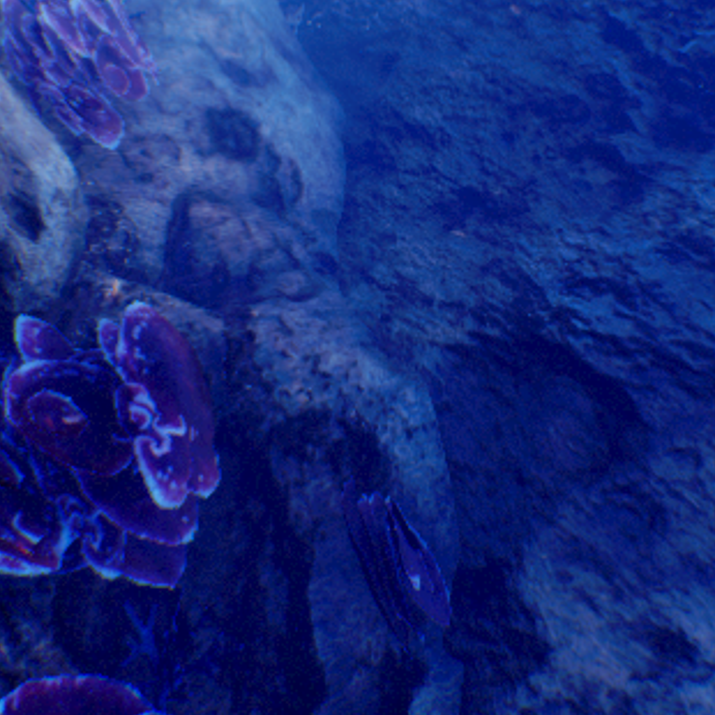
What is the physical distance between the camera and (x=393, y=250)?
602 cm

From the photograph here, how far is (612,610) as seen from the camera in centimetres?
430

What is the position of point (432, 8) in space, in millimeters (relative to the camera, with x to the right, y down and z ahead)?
(708, -3307, 6477)

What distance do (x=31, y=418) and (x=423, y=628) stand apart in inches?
95.5

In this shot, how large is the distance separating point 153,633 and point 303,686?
824mm

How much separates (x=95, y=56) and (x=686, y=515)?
4.70 metres

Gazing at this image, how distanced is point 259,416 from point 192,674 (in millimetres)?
1407

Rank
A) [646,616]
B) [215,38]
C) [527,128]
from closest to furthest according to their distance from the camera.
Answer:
[646,616] → [527,128] → [215,38]

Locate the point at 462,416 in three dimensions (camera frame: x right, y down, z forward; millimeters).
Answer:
(727, 361, 5075)

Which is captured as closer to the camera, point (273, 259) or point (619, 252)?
point (619, 252)

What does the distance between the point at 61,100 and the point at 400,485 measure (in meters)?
3.43

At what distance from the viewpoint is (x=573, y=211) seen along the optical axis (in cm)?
541

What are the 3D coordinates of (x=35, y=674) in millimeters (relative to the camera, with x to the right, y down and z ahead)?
(-1320, 1275, 3572)

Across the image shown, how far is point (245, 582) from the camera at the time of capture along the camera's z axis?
4718 millimetres

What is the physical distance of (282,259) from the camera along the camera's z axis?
5932 millimetres

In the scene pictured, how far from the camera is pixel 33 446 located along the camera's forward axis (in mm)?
3705

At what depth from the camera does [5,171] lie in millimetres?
3824

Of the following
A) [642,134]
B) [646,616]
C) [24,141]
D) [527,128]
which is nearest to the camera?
[24,141]

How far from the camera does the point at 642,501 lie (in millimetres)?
4544

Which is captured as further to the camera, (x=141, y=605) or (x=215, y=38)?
(x=215, y=38)

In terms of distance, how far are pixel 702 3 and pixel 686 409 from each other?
325 cm

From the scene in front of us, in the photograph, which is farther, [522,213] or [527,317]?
[522,213]

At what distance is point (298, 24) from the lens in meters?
7.36
